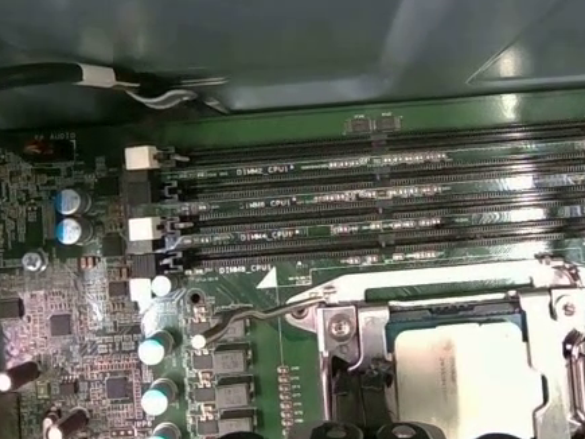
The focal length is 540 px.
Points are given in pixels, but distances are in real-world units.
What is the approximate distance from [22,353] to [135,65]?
0.342 ft

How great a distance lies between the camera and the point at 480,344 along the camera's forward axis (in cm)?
15.9

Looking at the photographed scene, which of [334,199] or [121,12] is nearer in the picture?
[121,12]

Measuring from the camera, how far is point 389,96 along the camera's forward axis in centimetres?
16.5

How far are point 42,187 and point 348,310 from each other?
4.13 inches

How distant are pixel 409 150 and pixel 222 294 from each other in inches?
2.93

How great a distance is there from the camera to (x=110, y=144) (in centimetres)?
17.3

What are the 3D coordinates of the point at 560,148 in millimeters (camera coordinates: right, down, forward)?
(84, -22, 161)

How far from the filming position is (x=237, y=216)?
169 mm

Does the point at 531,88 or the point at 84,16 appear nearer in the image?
the point at 84,16

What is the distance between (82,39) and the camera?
0.108m

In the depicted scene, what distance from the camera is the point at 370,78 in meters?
0.147

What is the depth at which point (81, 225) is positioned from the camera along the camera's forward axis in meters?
0.167

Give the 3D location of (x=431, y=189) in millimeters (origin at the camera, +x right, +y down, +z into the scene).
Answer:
(44, -10, 166)

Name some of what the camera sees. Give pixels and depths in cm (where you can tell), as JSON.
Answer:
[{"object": "black cable", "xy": [59, 80]}, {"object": "cpu", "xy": [476, 376], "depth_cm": 15.9}, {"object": "metal-framed socket", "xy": [577, 356], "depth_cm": 15.9}]

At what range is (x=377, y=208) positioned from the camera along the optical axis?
16.7 cm

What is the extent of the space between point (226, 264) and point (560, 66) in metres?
0.115

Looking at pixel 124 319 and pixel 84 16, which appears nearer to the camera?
pixel 84 16
